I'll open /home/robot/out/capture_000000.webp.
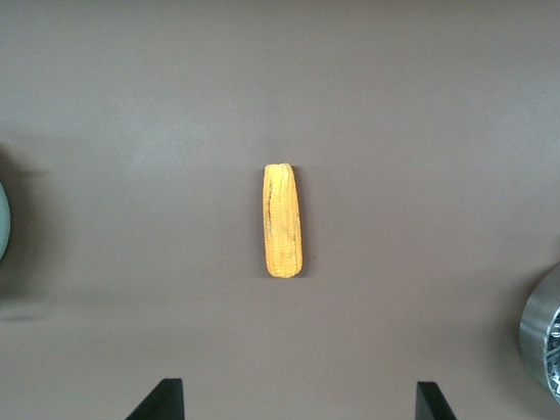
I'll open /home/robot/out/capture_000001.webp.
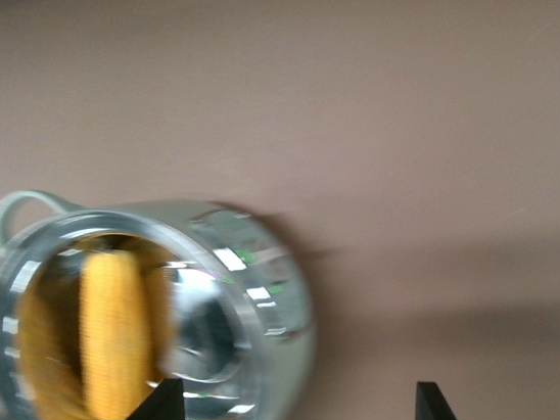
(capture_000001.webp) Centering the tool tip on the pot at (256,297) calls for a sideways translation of 0.04 metres left.
